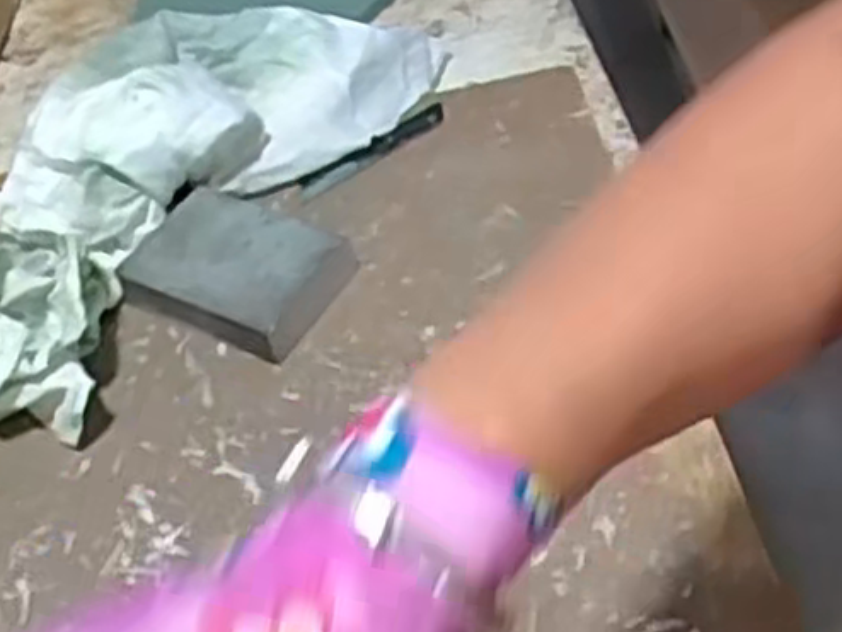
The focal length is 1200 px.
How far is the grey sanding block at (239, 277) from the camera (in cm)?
59.6
